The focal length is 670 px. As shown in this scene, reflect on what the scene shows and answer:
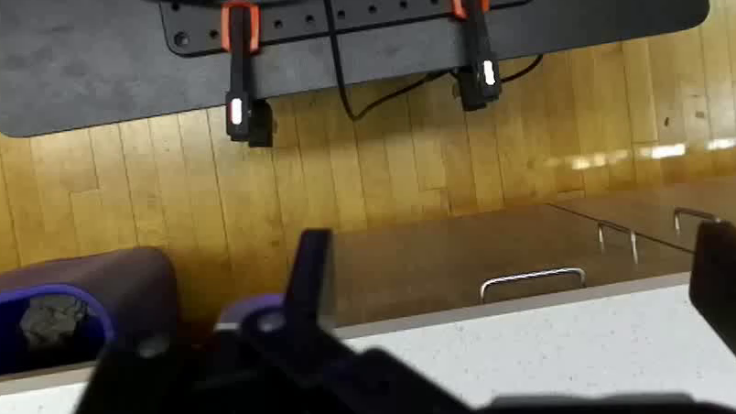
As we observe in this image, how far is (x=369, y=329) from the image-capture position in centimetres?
54.7

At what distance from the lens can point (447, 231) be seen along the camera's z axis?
1215 mm

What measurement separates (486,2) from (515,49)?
4.7cm

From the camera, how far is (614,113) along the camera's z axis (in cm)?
141.7

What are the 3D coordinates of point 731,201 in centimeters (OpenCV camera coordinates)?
(57.1, -0.8, 103.9)

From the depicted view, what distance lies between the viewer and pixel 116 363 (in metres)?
0.107

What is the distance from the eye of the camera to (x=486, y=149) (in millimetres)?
1405

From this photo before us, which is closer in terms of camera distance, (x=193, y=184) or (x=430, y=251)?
(x=430, y=251)

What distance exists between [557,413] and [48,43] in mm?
546

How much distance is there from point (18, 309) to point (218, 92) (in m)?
0.777

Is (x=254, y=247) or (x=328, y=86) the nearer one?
(x=328, y=86)

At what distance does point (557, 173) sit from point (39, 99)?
110.4cm

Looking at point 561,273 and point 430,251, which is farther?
point 430,251

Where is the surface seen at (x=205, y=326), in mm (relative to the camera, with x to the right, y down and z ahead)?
(-334, 246, 1404)

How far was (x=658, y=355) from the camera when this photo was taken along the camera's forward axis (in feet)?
1.811

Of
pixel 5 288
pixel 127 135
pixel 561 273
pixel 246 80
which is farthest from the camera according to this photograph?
pixel 127 135

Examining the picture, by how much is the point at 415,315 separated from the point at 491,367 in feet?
0.241

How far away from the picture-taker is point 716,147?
1.433 m

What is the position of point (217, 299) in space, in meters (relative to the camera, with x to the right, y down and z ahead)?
(-0.309, 0.189, 1.399)

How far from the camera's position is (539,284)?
0.674m

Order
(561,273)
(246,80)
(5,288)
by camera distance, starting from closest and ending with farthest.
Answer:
(246,80) → (561,273) → (5,288)

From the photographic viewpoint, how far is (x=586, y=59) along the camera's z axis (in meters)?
1.401

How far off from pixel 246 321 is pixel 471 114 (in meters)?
1.315
